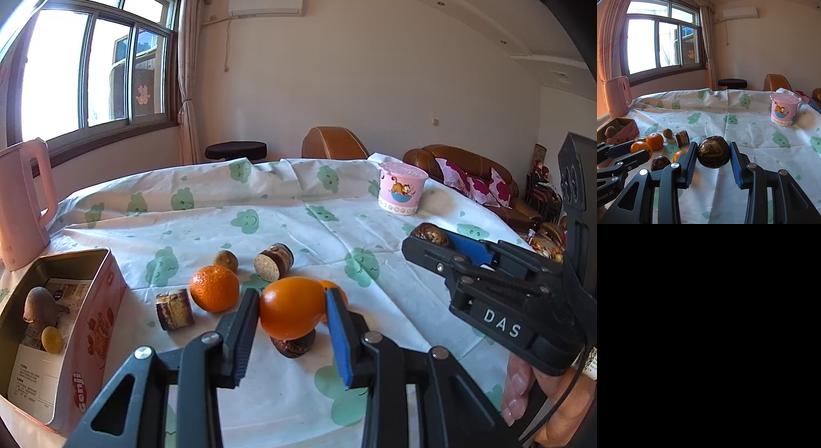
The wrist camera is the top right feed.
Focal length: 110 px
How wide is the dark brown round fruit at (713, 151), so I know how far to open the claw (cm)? 3.5 centimeters.
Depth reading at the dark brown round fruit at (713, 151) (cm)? 10.1 centimeters.
